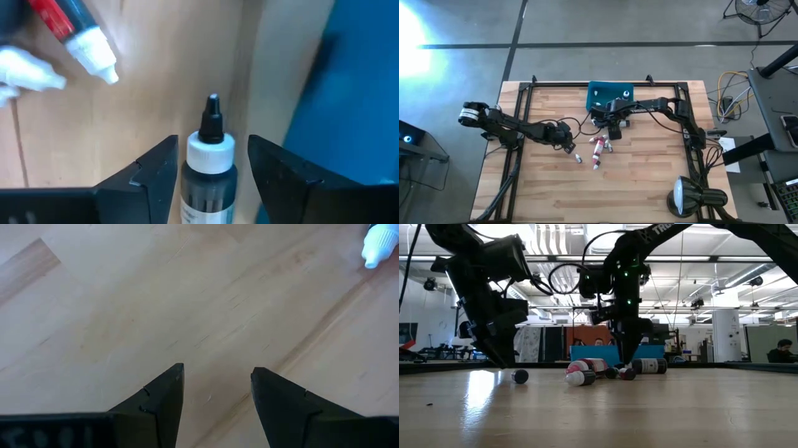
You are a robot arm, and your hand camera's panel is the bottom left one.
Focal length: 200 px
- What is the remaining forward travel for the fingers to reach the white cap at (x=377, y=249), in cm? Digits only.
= 3.7
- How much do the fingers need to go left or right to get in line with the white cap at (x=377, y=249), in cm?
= 9.7 right
